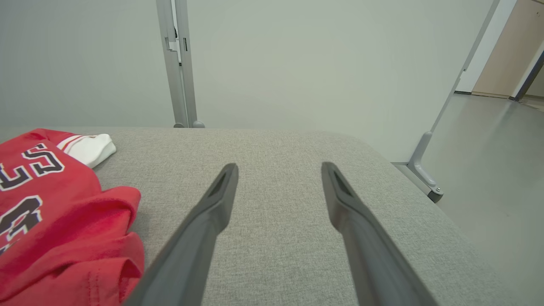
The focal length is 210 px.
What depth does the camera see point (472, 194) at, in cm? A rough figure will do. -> 117 centimeters
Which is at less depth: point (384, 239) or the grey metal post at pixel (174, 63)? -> point (384, 239)
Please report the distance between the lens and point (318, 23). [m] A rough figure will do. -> 0.56 meters
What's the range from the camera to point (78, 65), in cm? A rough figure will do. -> 52 centimeters
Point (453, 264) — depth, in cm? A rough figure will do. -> 22 centimeters
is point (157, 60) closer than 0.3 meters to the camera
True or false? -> false
